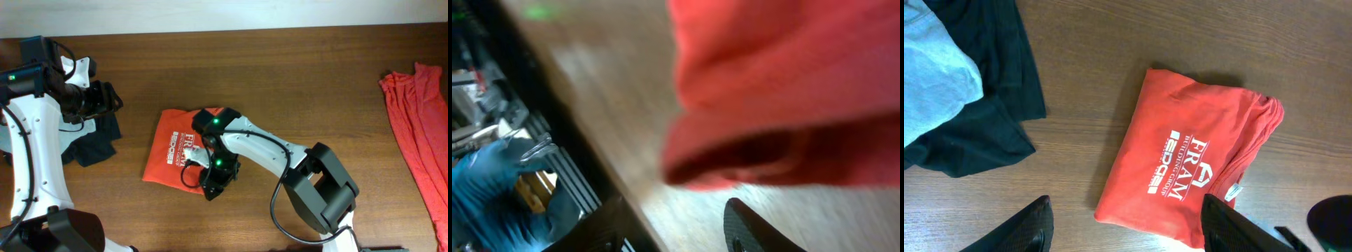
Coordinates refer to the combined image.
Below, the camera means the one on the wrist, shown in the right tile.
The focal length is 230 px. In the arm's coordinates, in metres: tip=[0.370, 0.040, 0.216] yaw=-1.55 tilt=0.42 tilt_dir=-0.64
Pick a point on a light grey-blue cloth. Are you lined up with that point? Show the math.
Light grey-blue cloth: pixel (932, 57)
Going straight down, the gripper lands at: (1083, 130)
Error right in the picture ≈ -0.133 m
Error up in the picture ≈ 0.079 m
Picture right, in the arm's axes = (cos(yaw), sin(yaw)) = (cos(-1.55), sin(-1.55)) = (0.021, -1.000)
Picture up, in the arm's axes = (-sin(yaw), cos(yaw)) = (1.000, 0.021)
Move = error right · picture right + error up · picture up = -0.133 · (0.021, -1.000) + 0.079 · (1.000, 0.021) = (0.076, 0.135) m
Goal = tip + move = (0.370, 0.040) + (0.076, 0.135) = (0.446, 0.175) m
Distance to move = √(0.076² + 0.135²) = 0.155 m
Lined up (within 0.02 m)? 0.155 ≥ 0.02, so no
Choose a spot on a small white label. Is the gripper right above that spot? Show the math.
Small white label: pixel (1234, 190)
Going straight down, the gripper lands at: (1083, 130)
Error right in the picture ≈ 0.233 m
Error up in the picture ≈ -0.100 m
Picture right, in the arm's axes = (cos(yaw), sin(yaw)) = (cos(-1.55), sin(-1.55)) = (0.021, -1.000)
Picture up, in the arm's axes = (-sin(yaw), cos(yaw)) = (1.000, 0.021)
Move = error right · picture right + error up · picture up = 0.233 · (0.021, -1.000) + (-0.100) · (1.000, 0.021) = (-0.095, -0.235) m
Goal = tip + move = (0.370, 0.040) + (-0.095, -0.235) = (0.275, -0.195) m
Distance to move = √((-0.095)² + (-0.235)²) = 0.253 m
Lined up (within 0.02 m)? 0.253 ≥ 0.02, so no
